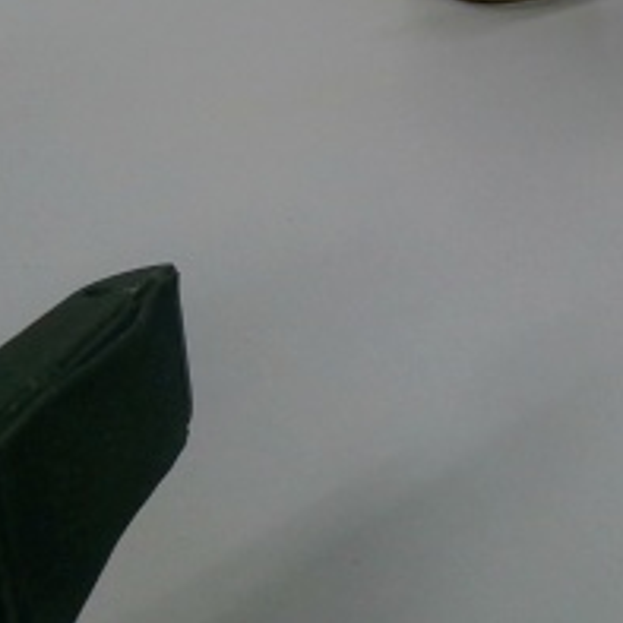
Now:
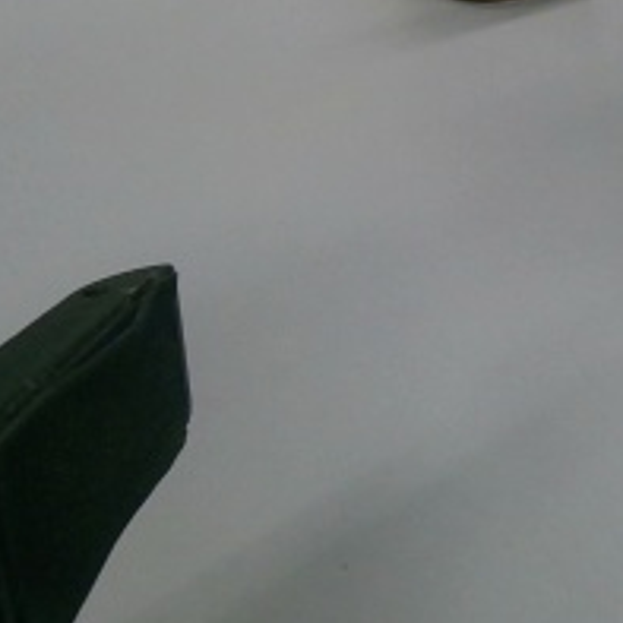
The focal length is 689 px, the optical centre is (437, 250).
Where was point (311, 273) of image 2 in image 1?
[320, 270]
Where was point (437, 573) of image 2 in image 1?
[447, 567]
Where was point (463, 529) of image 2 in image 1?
[472, 524]
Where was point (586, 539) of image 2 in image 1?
[594, 534]
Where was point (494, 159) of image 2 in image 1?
[501, 159]
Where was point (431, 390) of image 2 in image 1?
[440, 386]
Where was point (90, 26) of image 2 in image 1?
[99, 23]
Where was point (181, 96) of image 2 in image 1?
[190, 93]
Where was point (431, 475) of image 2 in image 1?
[440, 471]
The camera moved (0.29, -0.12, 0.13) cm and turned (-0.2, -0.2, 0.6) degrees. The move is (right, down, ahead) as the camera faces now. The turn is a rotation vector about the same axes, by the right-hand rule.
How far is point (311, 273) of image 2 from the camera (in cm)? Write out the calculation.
Match in image 1: (320, 270)
Lens distortion: small
With the camera's turn undone = (320, 270) rotated by (0.2, 0.2, -0.6) degrees = (323, 269)
Disparity in x = 323 - 311 = 12 px
Pixels from centre = 323 - 437 = -114 px
Depth = (focal length * move right - pixels from centre * move ahead) / disparity = (689 * 0.29 - (-114) * 0.13) / 12 = (199.81 - (-14.82)) / 12 = 214.63 / 12 = 17.9 cm
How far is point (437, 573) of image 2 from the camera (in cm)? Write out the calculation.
Match in image 1: (447, 567)
Lens distortion: small
With the camera's turn undone = (447, 567) rotated by (0.2, 0.2, -0.6) degrees = (453, 564)
Disparity in x = 453 - 437 = 16 px
Pixels from centre = 453 - 437 = 16 px
Depth = (focal length * move right - pixels from centre * move ahead) / disparity = (689 * 0.29 - 16 * 0.13) / 16 = (199.81 - 2.08) / 16 = 197.73 / 16 = 12.4 cm
